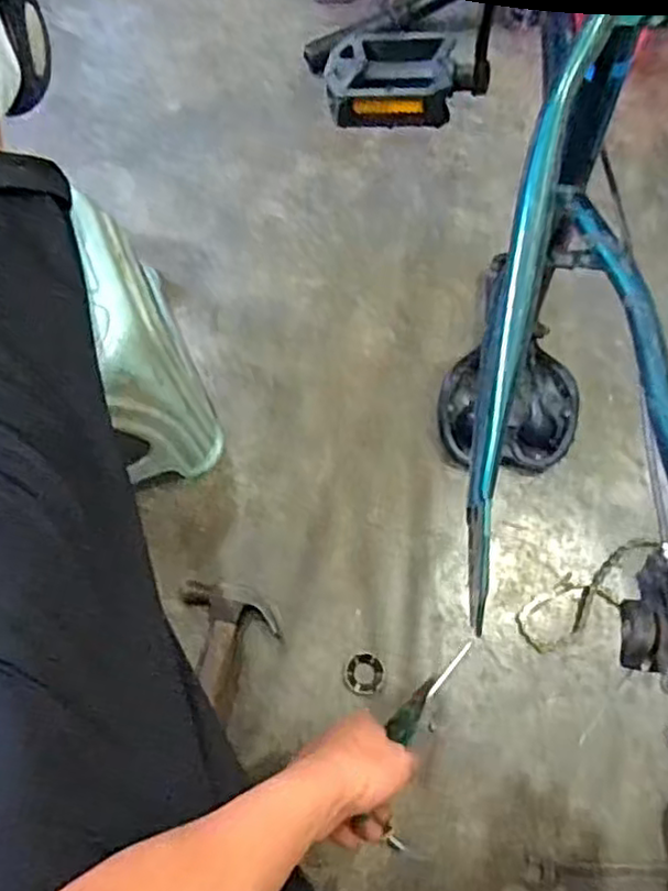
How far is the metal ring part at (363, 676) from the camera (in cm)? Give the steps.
Endpoints: (363, 652), (363, 696)
True size ≈ 4.5 cm
Size in the image = 696 − 652 = 44 px
Focal length ≈ 740 px
Distance from the camera = focal length × true size / size in the image = 740 × 4.5 / 44 = 75.7 cm
